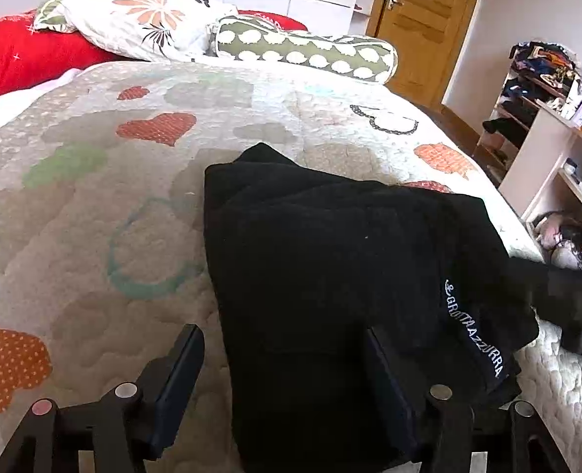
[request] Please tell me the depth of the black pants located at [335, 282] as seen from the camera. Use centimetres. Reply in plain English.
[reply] The camera is separated from the black pants located at [335, 282] by 12.5 cm.
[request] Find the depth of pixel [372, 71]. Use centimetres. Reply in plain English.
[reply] From the look of it, pixel [372, 71] is 59.8 cm from the camera.
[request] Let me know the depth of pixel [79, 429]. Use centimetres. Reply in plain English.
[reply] The distance between the lens and pixel [79, 429] is 5.3 cm.
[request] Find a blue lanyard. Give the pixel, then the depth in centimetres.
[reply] I can't find the blue lanyard in this picture.
